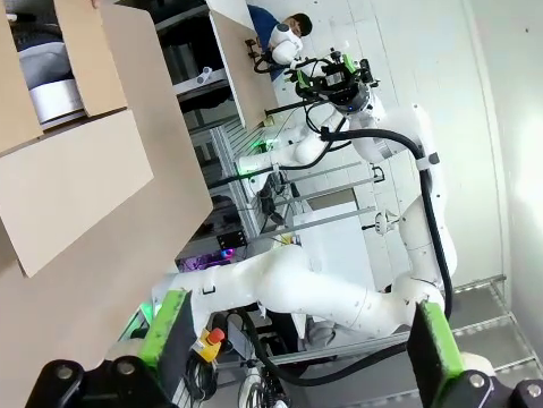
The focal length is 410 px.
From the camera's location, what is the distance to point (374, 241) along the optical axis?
11.899ft

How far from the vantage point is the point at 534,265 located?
284.2 centimetres

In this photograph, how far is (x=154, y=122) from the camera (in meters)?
0.936

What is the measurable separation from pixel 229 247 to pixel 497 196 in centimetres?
260.6

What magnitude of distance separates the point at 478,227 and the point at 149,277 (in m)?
3.455

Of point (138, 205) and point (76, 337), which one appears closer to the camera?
point (76, 337)

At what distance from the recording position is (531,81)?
227.0 cm

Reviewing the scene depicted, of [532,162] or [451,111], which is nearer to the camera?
[532,162]

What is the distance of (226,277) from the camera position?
3.152 feet

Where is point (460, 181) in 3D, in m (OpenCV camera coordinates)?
(1.671, -0.195, 3.374)

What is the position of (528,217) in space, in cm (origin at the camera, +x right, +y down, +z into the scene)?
(204.4, 10.4, 283.1)

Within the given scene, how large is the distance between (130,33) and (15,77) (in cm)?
57.5

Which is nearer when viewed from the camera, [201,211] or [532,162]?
[201,211]

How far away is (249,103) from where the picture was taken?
6.466 ft

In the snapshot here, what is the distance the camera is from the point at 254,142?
238.9 centimetres

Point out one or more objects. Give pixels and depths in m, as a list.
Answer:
- box (23, 84): 0.404 m

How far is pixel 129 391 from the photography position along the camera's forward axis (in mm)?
95

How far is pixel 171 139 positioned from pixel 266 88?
5.239 ft
